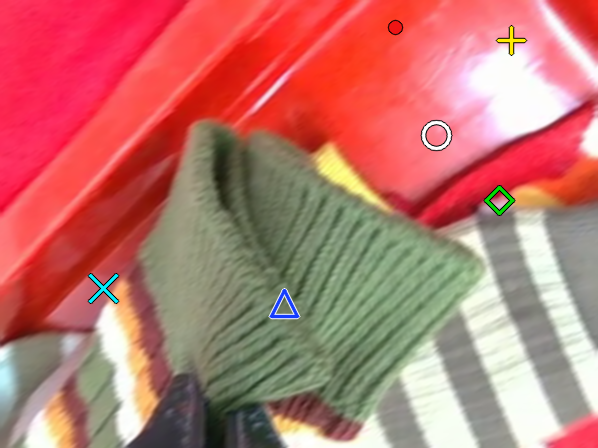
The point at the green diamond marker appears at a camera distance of 22.1 centimetres.
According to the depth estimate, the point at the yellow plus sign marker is 22.4 centimetres from the camera.
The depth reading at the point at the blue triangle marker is 12.8 centimetres.
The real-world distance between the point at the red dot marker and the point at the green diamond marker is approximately 6.1 centimetres.
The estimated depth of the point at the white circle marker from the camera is 23.3 centimetres.
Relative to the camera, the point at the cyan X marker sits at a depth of 26.0 centimetres.
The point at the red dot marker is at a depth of 22.8 centimetres.
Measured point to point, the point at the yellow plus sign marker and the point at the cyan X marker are 15.7 centimetres apart.
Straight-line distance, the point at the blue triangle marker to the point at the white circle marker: 12.1 centimetres.
